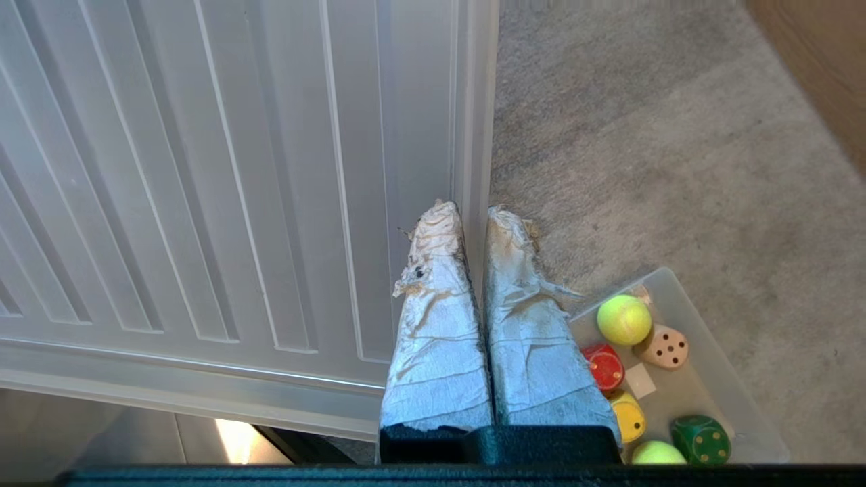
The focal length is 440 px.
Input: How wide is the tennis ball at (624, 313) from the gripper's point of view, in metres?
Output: Around 0.064 metres.
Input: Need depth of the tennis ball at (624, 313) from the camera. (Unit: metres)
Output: Around 0.544 metres.
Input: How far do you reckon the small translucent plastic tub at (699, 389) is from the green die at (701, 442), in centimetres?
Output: Around 7.7 centimetres.
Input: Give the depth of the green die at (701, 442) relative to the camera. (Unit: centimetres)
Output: Around 54.0 centimetres.
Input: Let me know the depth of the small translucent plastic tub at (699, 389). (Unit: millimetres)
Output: Around 593 millimetres.
